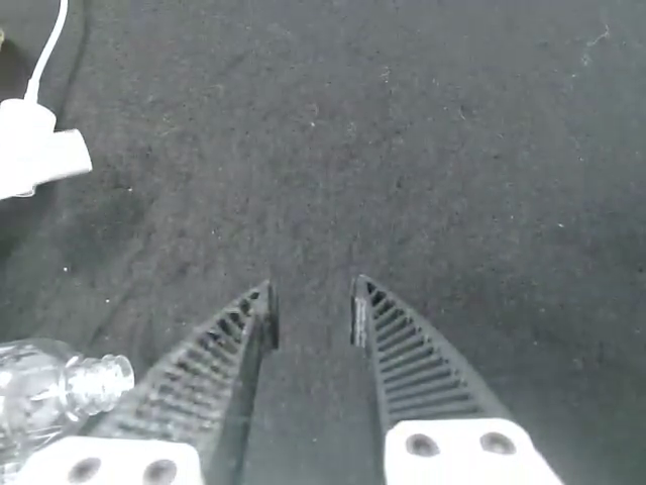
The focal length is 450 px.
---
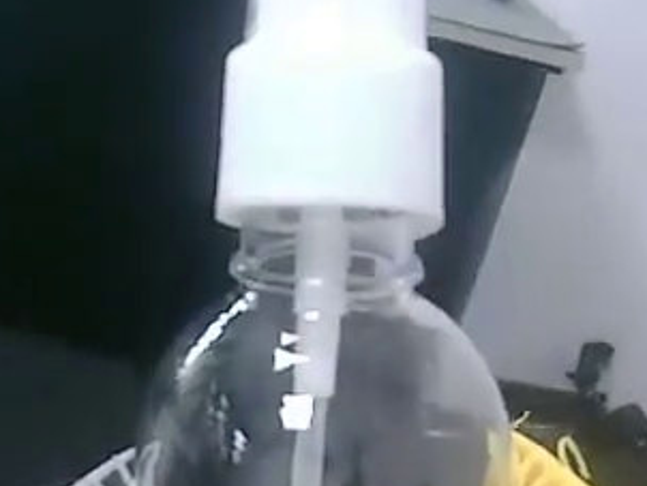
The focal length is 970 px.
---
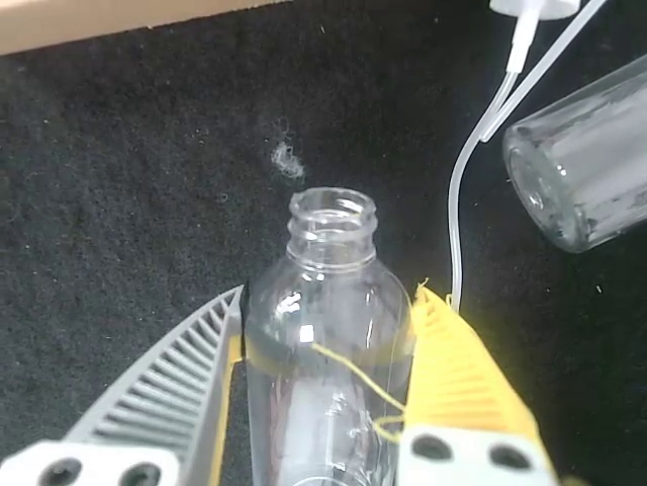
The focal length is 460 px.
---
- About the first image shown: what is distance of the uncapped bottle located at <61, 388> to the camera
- 16.8cm
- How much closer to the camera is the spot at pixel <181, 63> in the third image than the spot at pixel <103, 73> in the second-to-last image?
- 40.9cm
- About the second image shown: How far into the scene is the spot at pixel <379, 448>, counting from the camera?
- 10.0cm
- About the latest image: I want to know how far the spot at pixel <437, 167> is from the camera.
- 17.7cm
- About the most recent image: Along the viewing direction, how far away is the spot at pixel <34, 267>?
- 21.1cm
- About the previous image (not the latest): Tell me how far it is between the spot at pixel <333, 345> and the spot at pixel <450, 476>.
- 1.9cm
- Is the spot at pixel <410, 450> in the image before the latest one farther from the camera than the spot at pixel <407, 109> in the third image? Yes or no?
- No
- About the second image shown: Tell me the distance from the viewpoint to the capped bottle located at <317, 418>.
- 10.0cm
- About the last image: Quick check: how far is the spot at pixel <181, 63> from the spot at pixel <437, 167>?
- 10.9cm
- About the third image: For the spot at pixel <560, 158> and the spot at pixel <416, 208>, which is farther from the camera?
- The spot at pixel <416, 208>
